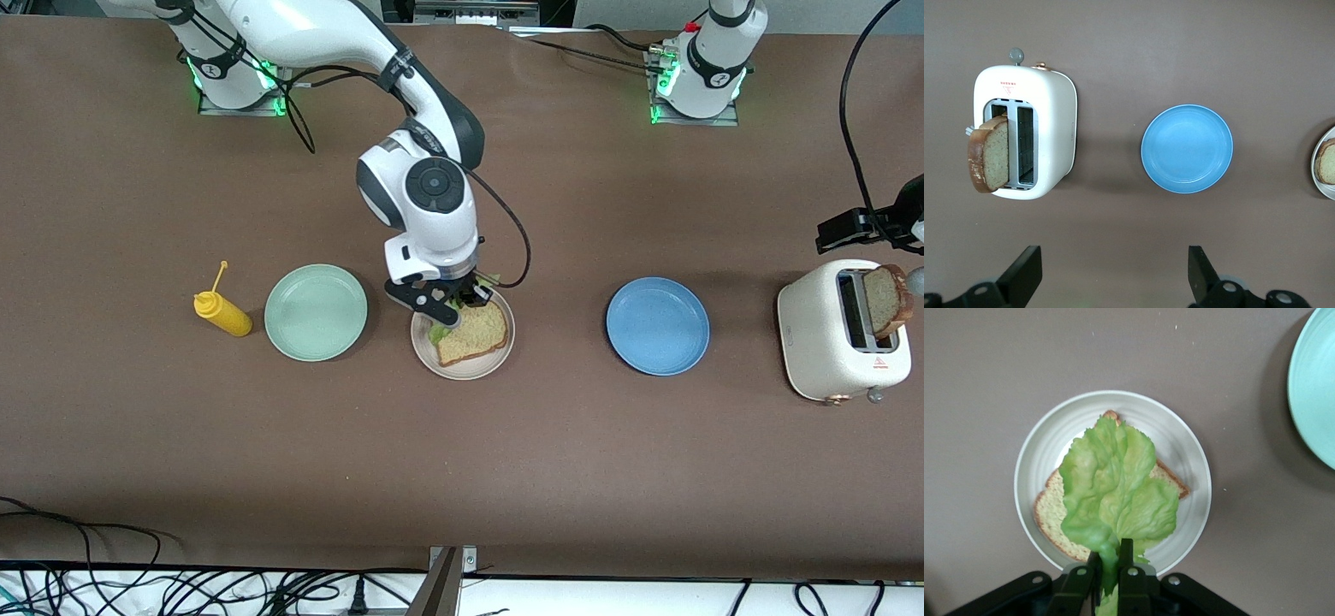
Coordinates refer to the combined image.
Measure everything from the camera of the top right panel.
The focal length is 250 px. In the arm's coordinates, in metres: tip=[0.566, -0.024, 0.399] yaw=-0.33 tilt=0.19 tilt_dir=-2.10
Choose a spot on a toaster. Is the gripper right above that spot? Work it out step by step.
Toaster: pixel (1047, 128)
Where the gripper would land: (1133, 134)
Error right in the image ≈ -0.134 m
Error up in the image ≈ 0.042 m
Image right, in the arm's axes = (cos(yaw), sin(yaw)) = (cos(-0.33), sin(-0.33)) = (0.946, -0.324)
Image up, in the arm's axes = (-sin(yaw), cos(yaw)) = (0.324, 0.946)
Move = error right · image right + error up · image up = -0.134 · (0.946, -0.324) + 0.042 · (0.324, 0.946) = (-0.113, 0.083) m
New position = tip + move = (0.566, -0.024) + (-0.113, 0.083) = (0.453, 0.059) m
Length of the move = √((-0.113)² + 0.083²) = 0.140 m
Lined up (within 0.02 m)? 0.140 ≥ 0.02, so no
